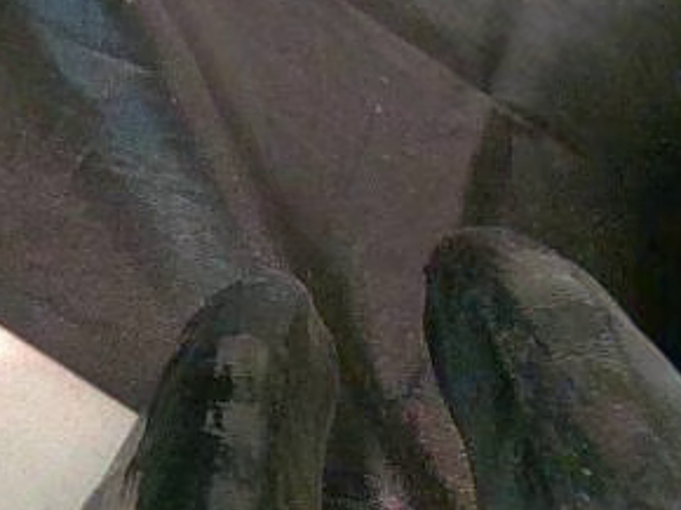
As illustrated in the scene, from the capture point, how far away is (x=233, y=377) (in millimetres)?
75

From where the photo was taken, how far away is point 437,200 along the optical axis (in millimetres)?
208

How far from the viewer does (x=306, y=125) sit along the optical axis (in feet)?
0.662

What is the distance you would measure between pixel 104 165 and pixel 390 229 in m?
0.061

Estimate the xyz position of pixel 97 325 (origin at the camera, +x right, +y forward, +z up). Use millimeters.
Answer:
(-36, 140, -10)

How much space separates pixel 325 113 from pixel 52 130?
66mm

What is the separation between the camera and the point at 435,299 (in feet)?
0.316

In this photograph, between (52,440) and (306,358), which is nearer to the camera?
(306,358)

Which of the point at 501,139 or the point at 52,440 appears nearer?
the point at 52,440

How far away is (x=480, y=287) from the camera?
0.084 m

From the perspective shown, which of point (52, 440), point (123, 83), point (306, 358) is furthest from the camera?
point (123, 83)

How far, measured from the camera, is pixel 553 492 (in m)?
0.066

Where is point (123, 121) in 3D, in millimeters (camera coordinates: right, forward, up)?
(-40, 173, 25)

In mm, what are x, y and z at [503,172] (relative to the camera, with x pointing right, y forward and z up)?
(38, 224, 20)

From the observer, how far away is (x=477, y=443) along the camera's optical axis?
8.3 cm

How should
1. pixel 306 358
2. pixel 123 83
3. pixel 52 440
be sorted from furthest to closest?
pixel 123 83 → pixel 52 440 → pixel 306 358

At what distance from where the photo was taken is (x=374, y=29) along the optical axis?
0.784ft

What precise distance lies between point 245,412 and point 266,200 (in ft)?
0.360

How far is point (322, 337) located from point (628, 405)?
0.118 ft

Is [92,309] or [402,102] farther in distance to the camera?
[402,102]

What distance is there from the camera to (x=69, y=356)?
0.439ft

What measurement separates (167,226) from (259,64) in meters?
0.059

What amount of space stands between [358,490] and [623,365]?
7.2 centimetres
